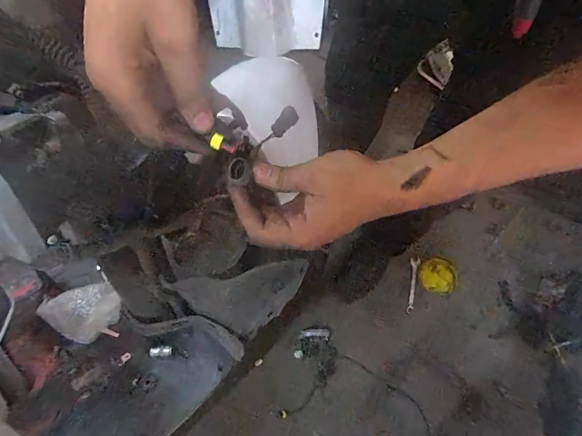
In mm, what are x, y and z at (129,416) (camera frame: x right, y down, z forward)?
(-273, 335, 591)

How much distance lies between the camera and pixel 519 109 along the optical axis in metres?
0.247

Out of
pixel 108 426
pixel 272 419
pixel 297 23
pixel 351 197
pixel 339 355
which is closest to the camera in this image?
pixel 351 197

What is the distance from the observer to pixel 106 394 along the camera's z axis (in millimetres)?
589

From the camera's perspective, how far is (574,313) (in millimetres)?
922

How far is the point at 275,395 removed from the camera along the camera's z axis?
882 mm

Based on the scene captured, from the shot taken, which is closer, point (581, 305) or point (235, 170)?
point (235, 170)

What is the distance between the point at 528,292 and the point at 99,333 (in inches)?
41.87

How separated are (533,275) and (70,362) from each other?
1133 millimetres

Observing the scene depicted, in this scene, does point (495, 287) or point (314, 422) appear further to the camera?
point (495, 287)

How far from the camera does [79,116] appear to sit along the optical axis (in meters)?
0.312

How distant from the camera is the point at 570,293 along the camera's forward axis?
0.950 m

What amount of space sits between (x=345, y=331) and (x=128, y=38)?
92.0 centimetres

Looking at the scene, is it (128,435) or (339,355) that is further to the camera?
(339,355)

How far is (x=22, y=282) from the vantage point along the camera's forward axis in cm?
35.1

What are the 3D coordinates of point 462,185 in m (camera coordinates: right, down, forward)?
(0.126, -0.024, 0.256)

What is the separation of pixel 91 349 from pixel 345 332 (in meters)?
0.631

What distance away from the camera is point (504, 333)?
3.110 ft

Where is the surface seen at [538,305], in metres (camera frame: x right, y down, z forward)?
(0.674, 0.238, 0.955)

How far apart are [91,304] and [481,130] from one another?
612mm

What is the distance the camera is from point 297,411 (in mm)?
872

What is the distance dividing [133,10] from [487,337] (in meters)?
1.081

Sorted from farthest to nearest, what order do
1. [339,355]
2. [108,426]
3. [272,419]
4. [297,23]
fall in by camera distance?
1. [297,23]
2. [339,355]
3. [272,419]
4. [108,426]
